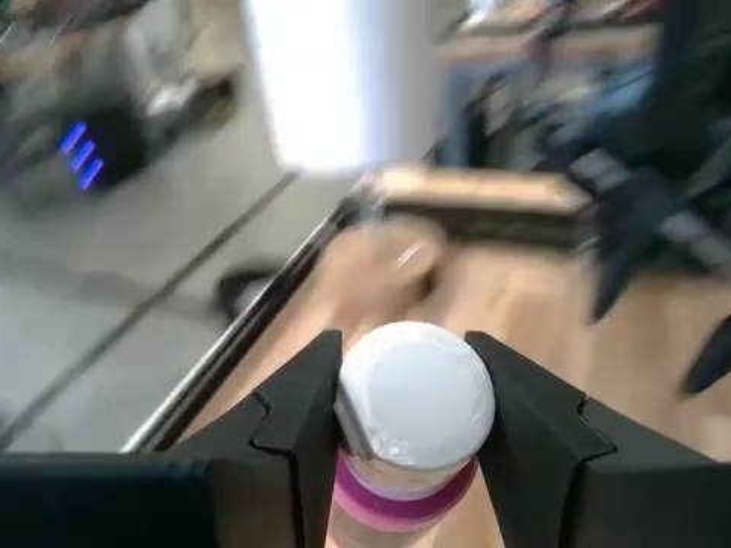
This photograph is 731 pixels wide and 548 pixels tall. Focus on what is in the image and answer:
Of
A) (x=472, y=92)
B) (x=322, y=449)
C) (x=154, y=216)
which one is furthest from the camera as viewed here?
(x=154, y=216)

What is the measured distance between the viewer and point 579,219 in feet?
1.982

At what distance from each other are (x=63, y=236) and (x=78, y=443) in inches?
68.65

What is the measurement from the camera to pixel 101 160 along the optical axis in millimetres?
3122

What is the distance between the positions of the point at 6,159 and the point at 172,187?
102.1cm

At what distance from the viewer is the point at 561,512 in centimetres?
6.5

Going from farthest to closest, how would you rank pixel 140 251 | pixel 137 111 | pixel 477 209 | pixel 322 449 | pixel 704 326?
pixel 137 111 > pixel 140 251 > pixel 477 209 > pixel 704 326 > pixel 322 449

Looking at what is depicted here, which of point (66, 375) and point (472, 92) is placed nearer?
point (472, 92)

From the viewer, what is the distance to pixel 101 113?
3.058 meters

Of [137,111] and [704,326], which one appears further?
[137,111]

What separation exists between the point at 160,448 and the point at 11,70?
3623mm

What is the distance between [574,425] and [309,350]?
0.157ft

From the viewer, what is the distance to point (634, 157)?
0.257 meters

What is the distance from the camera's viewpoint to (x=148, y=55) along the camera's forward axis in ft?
12.478

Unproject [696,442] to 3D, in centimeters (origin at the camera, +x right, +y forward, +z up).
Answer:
(24.9, 36.7, -12.7)

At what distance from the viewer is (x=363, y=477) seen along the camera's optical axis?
92 mm

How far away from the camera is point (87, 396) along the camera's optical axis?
174.1 cm

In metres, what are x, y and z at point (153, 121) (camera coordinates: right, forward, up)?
(-1.621, 3.741, 1.166)

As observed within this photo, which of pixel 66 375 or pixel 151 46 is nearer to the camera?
pixel 66 375

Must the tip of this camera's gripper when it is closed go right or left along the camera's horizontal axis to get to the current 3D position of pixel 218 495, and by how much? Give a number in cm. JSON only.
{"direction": "left", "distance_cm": 2.1}

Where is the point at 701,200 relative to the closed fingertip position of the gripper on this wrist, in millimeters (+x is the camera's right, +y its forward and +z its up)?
(166, 147, 58)

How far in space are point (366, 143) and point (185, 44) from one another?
4.333m

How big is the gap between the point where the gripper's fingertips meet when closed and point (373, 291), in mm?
415

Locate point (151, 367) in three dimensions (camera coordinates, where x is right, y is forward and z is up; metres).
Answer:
(-0.795, 1.818, -0.348)

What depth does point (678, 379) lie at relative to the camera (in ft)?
1.359

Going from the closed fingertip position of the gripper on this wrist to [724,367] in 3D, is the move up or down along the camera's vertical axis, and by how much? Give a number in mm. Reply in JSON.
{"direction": "down", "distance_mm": 24}

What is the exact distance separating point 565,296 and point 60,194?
12.514 feet
